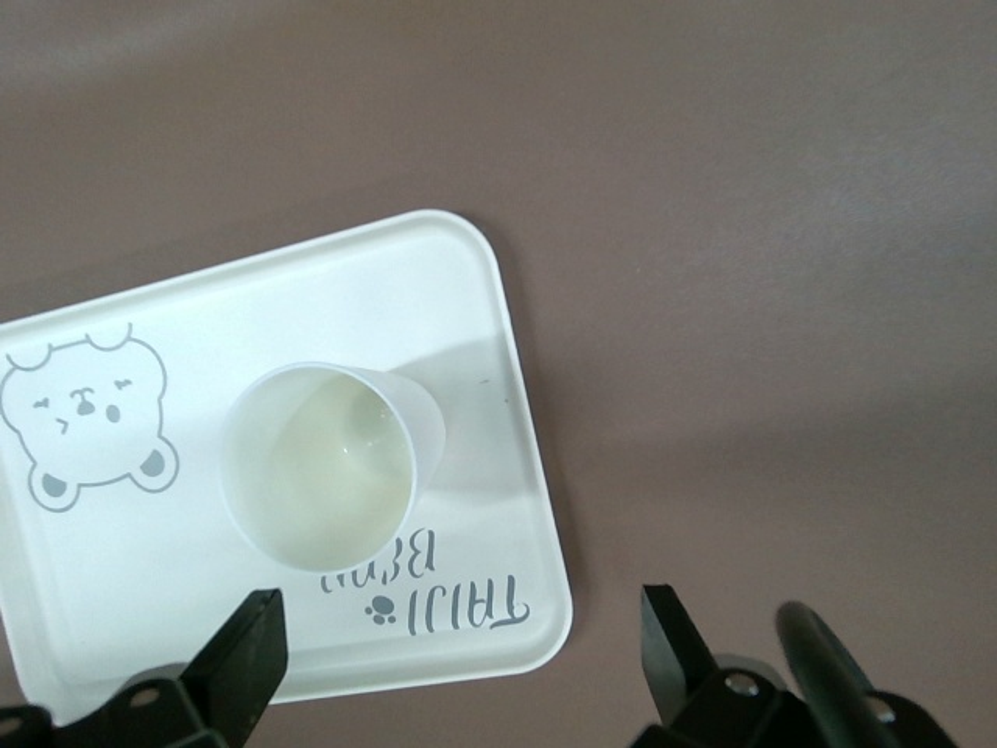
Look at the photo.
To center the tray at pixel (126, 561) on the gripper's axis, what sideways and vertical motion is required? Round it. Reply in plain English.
The gripper should go 19 cm left and 6 cm down.

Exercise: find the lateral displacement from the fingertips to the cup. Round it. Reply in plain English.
Around 7 cm left.

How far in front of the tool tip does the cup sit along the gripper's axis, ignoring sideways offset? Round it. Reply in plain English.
Still 13 cm.

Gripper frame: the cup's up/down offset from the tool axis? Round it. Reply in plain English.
About 1 cm up.

